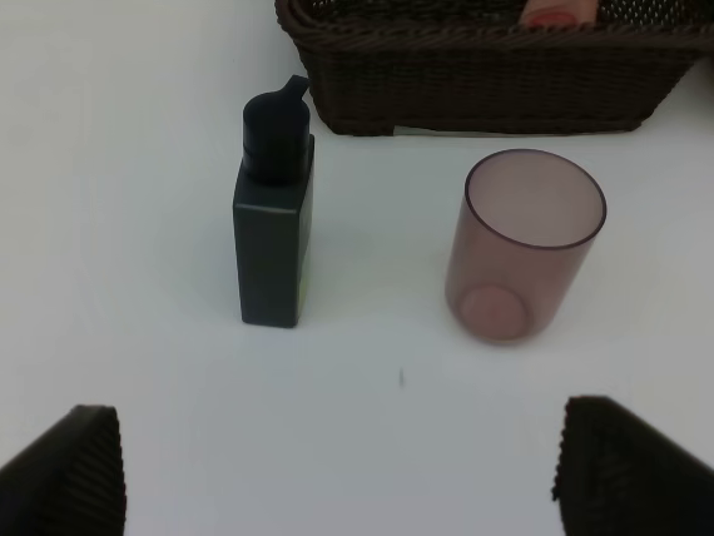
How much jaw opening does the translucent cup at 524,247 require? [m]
0.066 m

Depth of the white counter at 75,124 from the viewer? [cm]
55.3 cm

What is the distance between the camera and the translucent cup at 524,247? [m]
0.359 m

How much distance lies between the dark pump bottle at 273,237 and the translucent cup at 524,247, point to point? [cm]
12.0 cm

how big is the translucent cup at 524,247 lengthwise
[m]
0.110 m

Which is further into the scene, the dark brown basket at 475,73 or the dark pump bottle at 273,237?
the dark brown basket

